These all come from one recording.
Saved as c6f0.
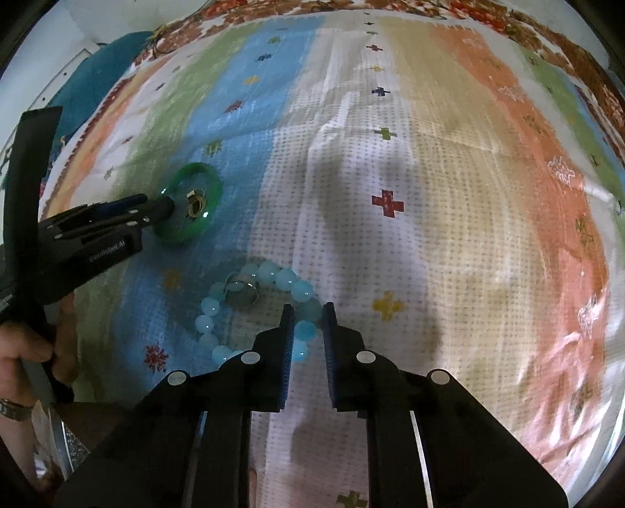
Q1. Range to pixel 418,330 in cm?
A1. 10.7 centimetres.

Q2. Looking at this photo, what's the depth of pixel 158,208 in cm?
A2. 15.5 centimetres.

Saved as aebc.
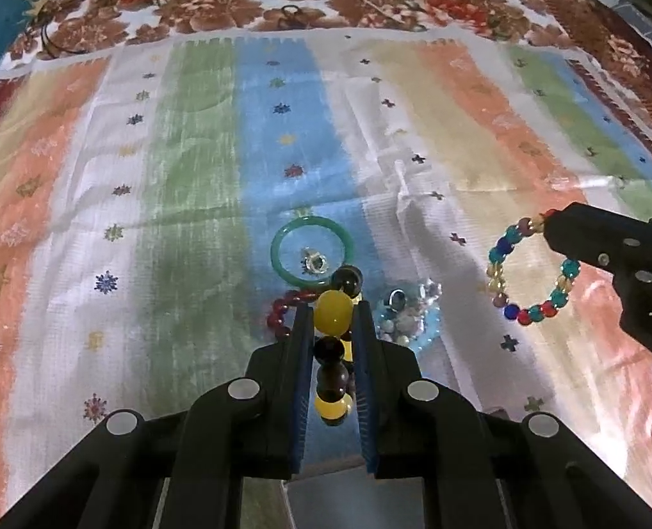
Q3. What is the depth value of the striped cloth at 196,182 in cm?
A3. 38.8 centimetres.

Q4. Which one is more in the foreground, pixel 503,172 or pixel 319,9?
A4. Pixel 503,172.

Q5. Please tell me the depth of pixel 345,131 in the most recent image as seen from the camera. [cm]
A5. 45.0 centimetres.

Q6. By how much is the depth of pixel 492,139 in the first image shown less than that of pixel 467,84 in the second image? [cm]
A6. 42.3 centimetres.

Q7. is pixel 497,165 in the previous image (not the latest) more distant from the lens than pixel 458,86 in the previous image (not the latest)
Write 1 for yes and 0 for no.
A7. 0

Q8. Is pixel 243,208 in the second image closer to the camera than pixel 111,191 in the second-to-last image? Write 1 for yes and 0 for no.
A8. 0

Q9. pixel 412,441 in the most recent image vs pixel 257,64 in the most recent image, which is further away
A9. Pixel 257,64 in the most recent image.

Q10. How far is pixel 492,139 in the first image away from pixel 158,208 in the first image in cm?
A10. 27.2 centimetres.

